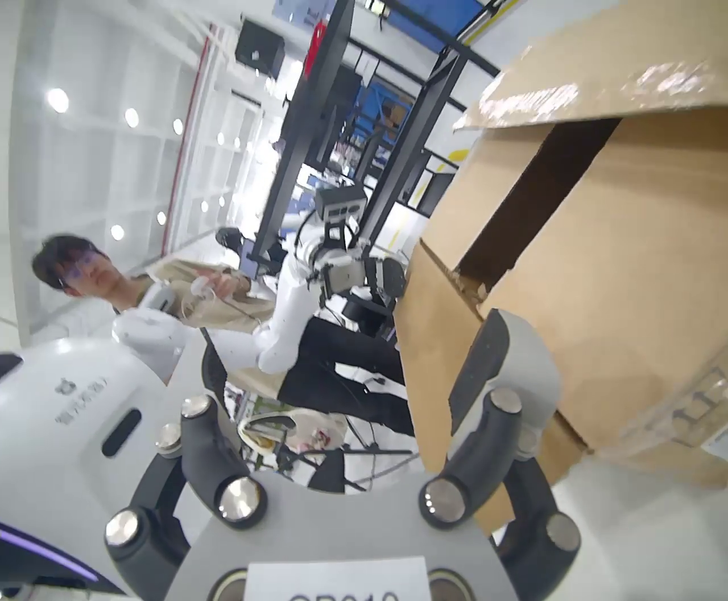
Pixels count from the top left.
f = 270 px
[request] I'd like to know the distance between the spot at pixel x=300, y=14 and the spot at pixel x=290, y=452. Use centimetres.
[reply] 344.7 centimetres.
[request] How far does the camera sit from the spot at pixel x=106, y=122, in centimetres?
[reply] 314.9 centimetres.
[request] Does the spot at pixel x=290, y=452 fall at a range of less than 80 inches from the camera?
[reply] Yes.
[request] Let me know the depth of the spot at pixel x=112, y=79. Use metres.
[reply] 3.029 metres.
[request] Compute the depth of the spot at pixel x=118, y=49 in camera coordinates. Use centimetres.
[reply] 289.5 centimetres.
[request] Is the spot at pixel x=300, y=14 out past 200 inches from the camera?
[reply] No.
